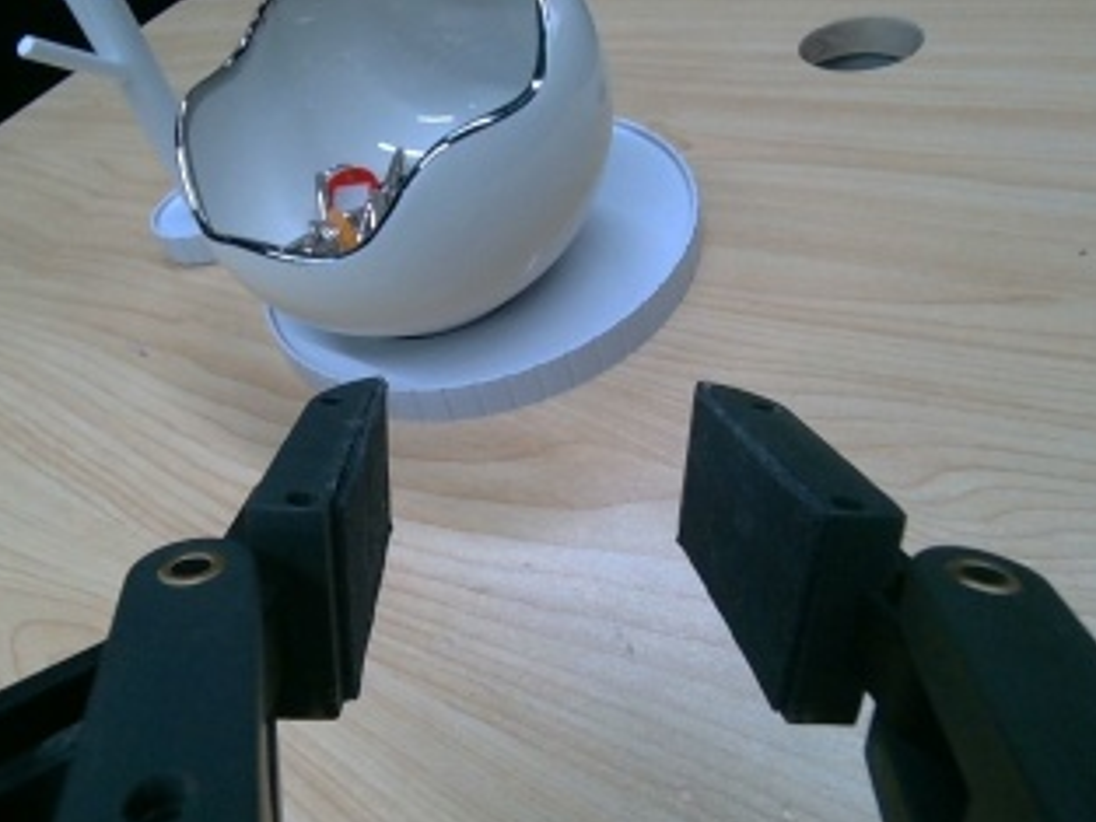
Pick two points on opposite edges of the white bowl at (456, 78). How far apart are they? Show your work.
True size ≈ 13.2 cm
Edge pixels: (180, 166), (600, 166)
Apparent size = 600 - 180 = 420 px
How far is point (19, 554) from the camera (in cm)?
25.8
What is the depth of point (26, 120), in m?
0.54
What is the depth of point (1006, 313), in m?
0.22
